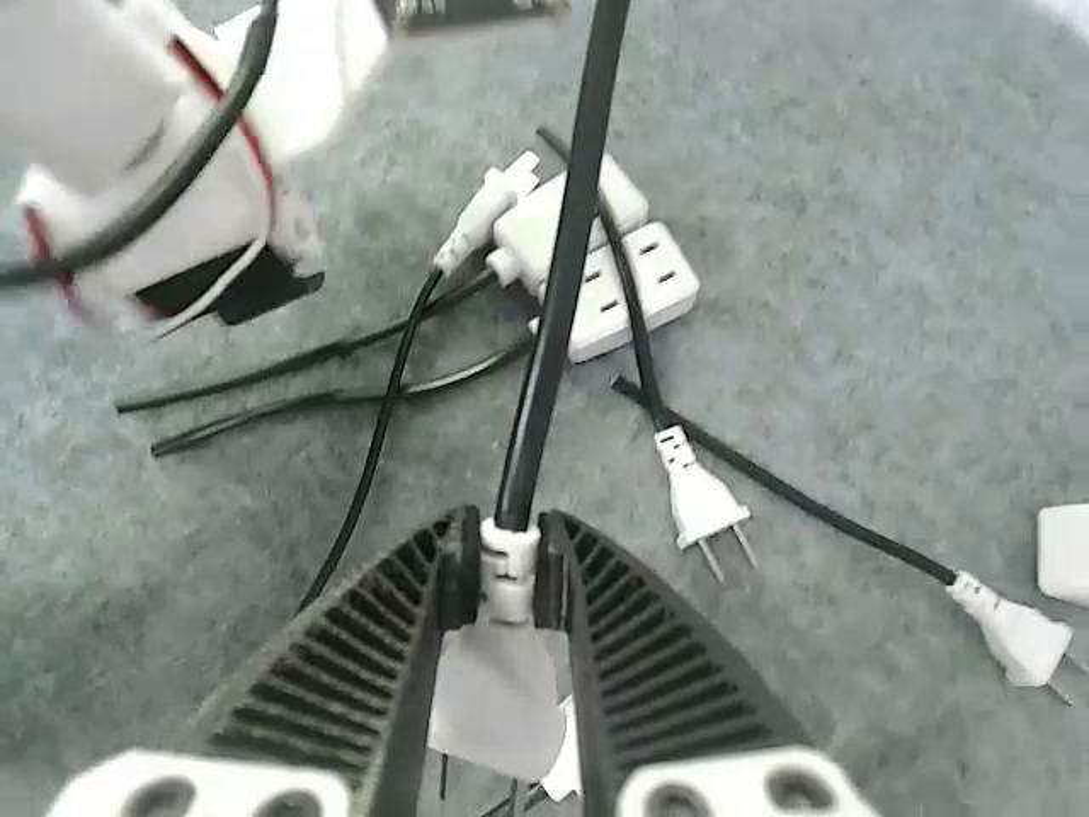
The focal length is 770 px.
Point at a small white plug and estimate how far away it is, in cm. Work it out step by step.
Pixel: (705, 506)
Edges: (672, 510), (732, 497)
Apparent size = sqrt((732 - 672)^2 + (510 - 497)^2) = 61 px
Actual size: about 2.1 cm
Distance from the camera = focal length * actual size / apparent size = 770 * 2.1 / 61 = 26.5 cm
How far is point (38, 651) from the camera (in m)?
0.230
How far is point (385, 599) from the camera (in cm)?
10.5
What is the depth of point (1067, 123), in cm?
35.5
